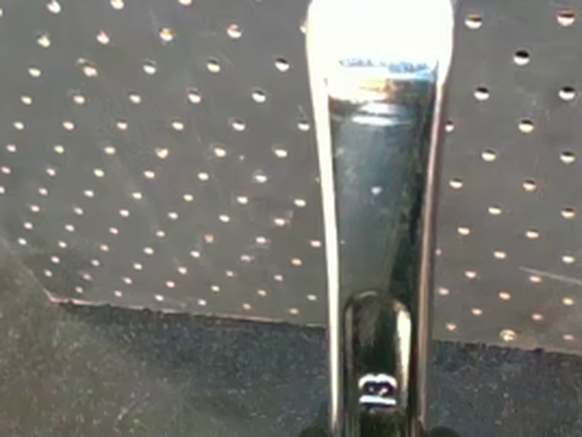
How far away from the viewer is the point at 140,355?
0.381 metres

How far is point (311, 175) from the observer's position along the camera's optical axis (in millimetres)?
273

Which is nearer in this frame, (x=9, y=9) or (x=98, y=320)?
(x=9, y=9)

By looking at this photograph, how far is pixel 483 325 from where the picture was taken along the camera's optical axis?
0.309 m

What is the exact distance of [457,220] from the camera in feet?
0.871

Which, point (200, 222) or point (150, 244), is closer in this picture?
point (200, 222)

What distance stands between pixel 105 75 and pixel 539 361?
0.219m

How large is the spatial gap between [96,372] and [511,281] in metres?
0.225

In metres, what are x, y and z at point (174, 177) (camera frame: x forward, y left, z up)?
(0.302, 0.048, 0.017)

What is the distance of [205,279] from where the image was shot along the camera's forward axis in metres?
0.356

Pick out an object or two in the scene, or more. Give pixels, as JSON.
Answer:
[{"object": "wrench", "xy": [381, 148]}]

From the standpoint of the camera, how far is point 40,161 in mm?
326

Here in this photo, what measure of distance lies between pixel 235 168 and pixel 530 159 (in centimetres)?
11.6

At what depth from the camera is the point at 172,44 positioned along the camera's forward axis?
24.7cm

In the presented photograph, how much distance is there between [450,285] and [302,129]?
97mm

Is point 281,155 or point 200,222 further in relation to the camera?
point 200,222

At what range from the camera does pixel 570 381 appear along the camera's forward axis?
0.297 metres

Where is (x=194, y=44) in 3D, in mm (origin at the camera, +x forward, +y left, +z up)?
(244, 32, 59)
